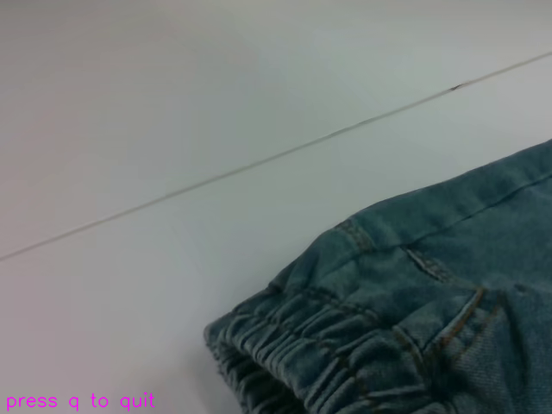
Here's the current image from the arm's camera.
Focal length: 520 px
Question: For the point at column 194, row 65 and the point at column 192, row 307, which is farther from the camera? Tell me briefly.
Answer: The point at column 194, row 65 is more distant.

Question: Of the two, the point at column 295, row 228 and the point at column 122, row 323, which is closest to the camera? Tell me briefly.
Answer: The point at column 122, row 323, it seems.

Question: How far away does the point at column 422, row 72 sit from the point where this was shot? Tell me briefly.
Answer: It's roughly 50.8 cm from the lens.

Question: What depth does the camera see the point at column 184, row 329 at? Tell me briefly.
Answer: Maybe 26.7 cm.

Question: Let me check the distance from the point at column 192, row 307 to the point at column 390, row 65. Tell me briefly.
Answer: About 35.1 cm, straight-line.

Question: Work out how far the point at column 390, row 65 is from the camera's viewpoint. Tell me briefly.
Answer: 52.2 cm, roughly.

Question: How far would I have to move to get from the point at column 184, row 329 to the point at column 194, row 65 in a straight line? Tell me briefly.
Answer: roughly 34.1 cm

